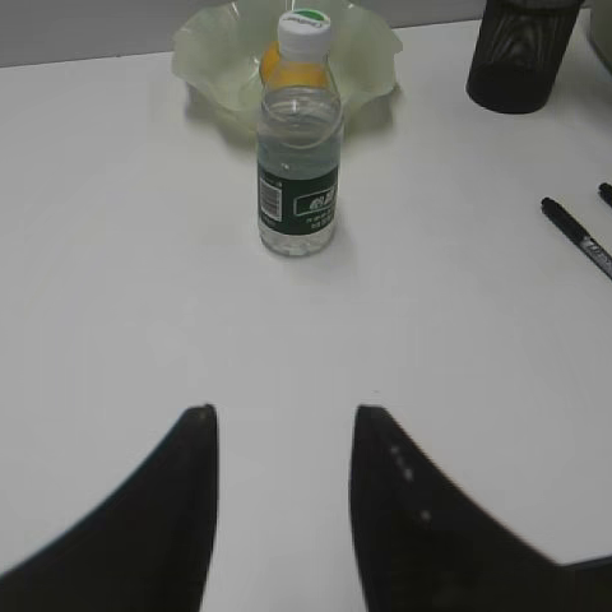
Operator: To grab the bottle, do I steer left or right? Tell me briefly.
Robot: My answer: right.
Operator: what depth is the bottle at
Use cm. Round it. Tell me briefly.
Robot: About 39 centimeters from the camera.
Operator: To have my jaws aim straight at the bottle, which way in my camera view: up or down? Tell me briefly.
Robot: Up in the wrist-cam view.
